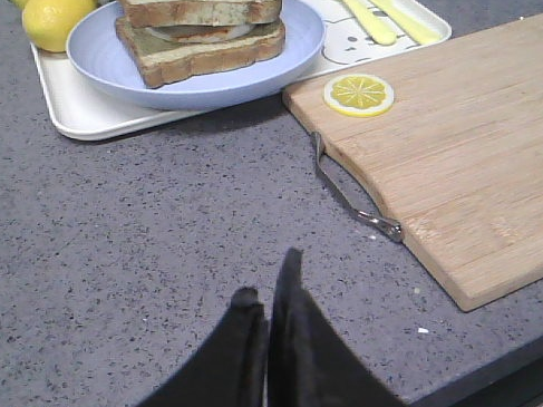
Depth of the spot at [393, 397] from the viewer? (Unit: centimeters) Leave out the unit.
7.8
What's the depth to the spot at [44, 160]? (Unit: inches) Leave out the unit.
16.5
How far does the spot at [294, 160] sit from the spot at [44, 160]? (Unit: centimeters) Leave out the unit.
19.0
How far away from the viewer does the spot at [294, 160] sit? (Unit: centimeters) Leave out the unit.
41.5
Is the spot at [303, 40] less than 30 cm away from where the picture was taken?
No
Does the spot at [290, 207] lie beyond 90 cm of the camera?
No
